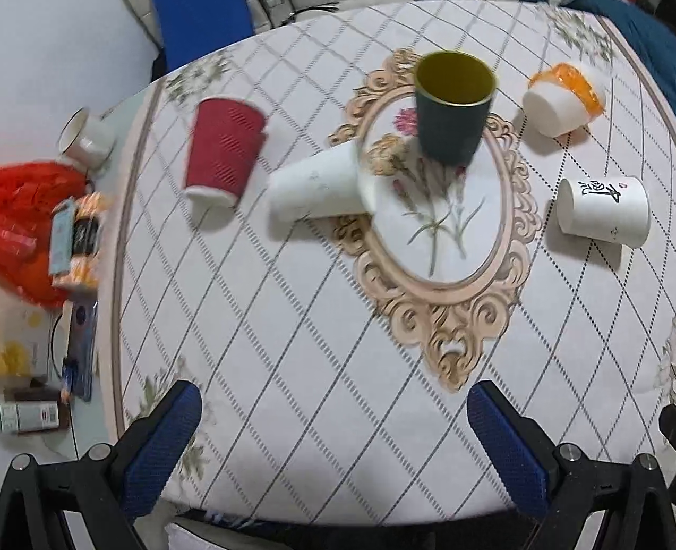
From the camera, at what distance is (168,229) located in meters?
0.390

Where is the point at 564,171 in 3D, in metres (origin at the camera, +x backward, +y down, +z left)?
(-0.293, -0.120, -0.258)

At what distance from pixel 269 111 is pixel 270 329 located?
0.933 ft

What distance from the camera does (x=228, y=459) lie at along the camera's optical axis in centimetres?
30.8

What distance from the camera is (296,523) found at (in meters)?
0.278

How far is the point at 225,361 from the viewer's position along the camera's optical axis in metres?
0.333

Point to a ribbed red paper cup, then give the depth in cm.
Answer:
(223, 152), 31.7 cm

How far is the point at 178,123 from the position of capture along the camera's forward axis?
43.4cm

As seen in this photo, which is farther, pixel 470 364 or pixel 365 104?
pixel 365 104

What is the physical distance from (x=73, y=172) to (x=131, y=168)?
0.157 meters

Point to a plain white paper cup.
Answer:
(323,184)

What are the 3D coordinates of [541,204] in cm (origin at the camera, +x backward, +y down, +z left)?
(-29.2, -7.6, -21.7)

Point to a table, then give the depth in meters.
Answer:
[331, 362], 0.309 meters

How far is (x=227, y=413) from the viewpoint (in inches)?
12.61

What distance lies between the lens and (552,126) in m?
0.275

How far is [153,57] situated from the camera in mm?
873

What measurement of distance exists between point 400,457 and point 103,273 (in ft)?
1.529

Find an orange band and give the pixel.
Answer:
[582,89]

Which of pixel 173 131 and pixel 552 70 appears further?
pixel 173 131

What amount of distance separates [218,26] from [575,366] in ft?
3.789

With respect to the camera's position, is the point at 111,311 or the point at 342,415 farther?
the point at 111,311

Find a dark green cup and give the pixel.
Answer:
[453,107]
